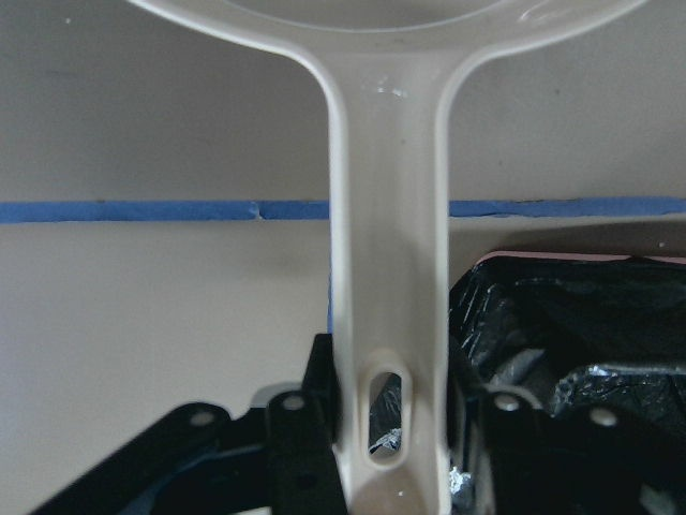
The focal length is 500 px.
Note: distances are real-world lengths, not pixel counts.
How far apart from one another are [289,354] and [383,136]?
0.143 metres

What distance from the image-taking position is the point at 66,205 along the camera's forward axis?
20.8 centimetres

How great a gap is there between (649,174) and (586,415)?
18.3cm

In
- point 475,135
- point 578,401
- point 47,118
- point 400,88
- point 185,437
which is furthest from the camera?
point 475,135

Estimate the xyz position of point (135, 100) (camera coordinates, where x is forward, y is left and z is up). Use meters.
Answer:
(0.196, 0.084, 0.062)

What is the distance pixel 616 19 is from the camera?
0.212 metres

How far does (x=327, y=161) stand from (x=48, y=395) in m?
0.176

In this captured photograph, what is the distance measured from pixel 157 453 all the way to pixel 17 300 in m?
0.170

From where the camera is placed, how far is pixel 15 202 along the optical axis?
0.671 ft

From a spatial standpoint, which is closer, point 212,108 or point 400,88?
point 400,88

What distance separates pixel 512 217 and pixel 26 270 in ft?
0.730

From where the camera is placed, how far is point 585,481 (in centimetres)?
10.2

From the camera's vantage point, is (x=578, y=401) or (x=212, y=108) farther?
(x=212, y=108)

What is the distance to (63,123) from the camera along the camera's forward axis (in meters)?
0.196

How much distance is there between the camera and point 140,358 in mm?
239

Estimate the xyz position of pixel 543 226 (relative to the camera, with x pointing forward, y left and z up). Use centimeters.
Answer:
(24.3, -9.6, 1.4)

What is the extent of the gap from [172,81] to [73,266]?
9.3cm

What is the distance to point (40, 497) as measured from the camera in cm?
26.1

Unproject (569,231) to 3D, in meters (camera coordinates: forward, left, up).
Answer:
(0.246, -0.110, 0.013)

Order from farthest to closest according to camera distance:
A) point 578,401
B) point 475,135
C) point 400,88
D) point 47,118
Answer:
point 475,135, point 47,118, point 578,401, point 400,88

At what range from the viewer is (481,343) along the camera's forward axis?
8.87 inches

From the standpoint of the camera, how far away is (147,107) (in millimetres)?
198
